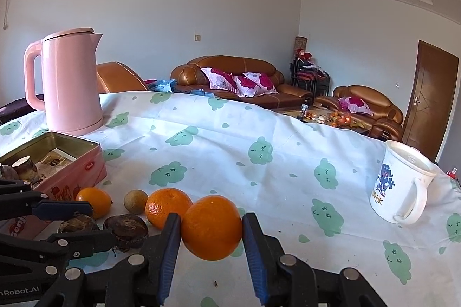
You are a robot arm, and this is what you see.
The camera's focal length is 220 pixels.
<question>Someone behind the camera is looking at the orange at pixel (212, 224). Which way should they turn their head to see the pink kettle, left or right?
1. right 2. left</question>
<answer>2</answer>
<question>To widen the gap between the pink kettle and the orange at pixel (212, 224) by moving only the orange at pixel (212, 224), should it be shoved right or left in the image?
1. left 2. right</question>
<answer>2</answer>
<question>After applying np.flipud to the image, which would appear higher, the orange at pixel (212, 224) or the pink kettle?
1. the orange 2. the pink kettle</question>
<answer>1</answer>
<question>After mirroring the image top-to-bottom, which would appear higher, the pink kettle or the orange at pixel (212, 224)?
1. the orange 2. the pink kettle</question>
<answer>1</answer>
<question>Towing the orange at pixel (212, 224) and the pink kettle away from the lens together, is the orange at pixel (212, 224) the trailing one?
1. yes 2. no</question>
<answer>1</answer>
